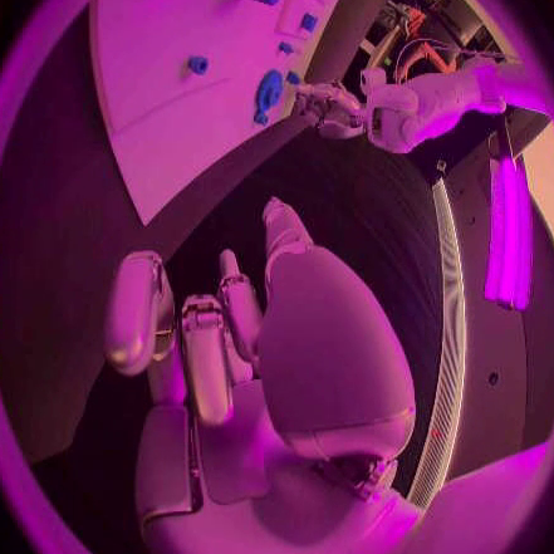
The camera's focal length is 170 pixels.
What depth would a depth sensor at the camera report for pixel (166, 133)? Give it in m.
Answer: 0.129
Tell me the distance from the viewpoint to pixel (230, 114). Give it in m.
Answer: 0.197
Pixel (186, 133) is it farther from camera than pixel (170, 212)? Write 1 for yes and 0 for no.
Answer: 0
So how far away from us is pixel (191, 187) in this picture? Give it in m.
Answer: 0.233
Please report the distance between the lens and pixel (168, 233). Give it in m.
Answer: 0.243
